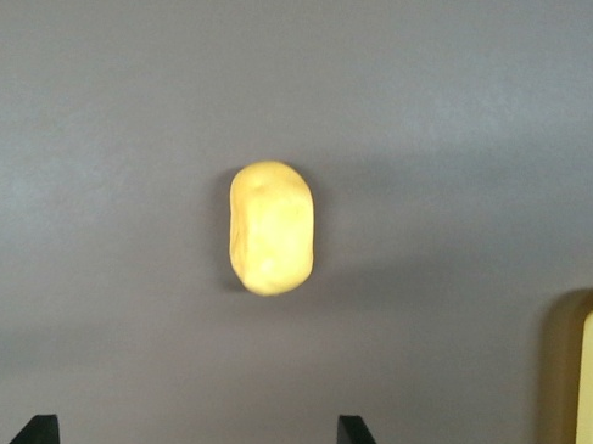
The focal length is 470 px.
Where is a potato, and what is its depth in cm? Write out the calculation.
Position in the image: (272, 211)
Edges: (272, 162), (272, 294)
Size in the image = 294 - 162 = 132 px
Actual size: about 9.2 cm
Depth = focal length * actual size / size in the image = 470 * 9.2 / 132 = 32.8 cm
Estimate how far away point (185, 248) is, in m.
0.366
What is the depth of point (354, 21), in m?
0.337
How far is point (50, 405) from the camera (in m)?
0.388
